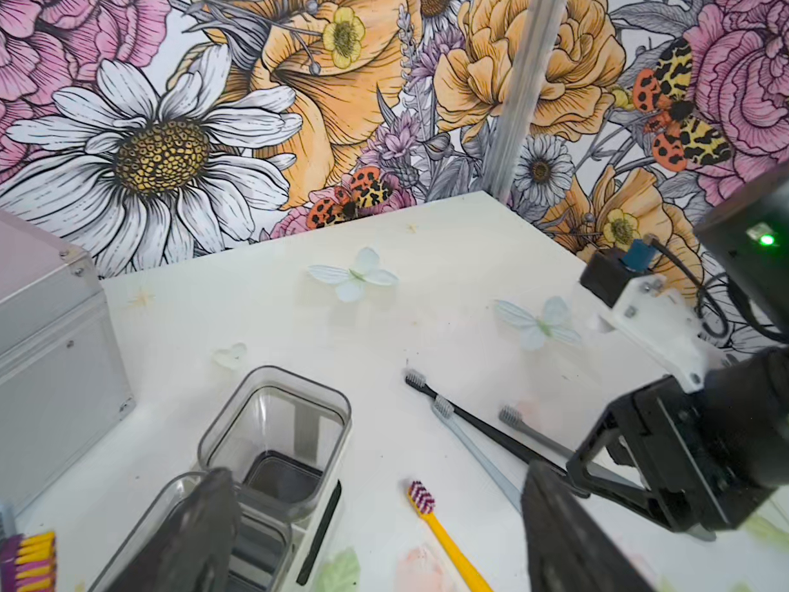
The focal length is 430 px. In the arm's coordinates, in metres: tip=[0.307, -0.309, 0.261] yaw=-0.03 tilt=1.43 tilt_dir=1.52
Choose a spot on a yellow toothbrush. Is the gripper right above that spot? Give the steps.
Yellow toothbrush: pixel (419, 496)
Where the gripper would land: below the picture
Offset right in the picture ≈ 0.057 m
Offset up in the picture ≈ 0.126 m
Picture right, in the arm's axes = (cos(yaw), sin(yaw)) = (cos(-0.03), sin(-0.03)) = (1.000, -0.030)
Picture up, in the arm's axes = (-sin(yaw), cos(yaw)) = (0.030, 1.000)
Move = offset right * picture right + offset up * picture up = 0.057 * (1.000, -0.030) + 0.126 * (0.030, 1.000) = (0.061, 0.124) m
Target = tip + move = (0.307, -0.309) + (0.061, 0.124) = (0.368, -0.185) m
Distance to move = sqrt(0.061^2 + 0.124^2) = 0.138 m
Lined up (within 0.02 m)? 0.138 >= 0.02, so no
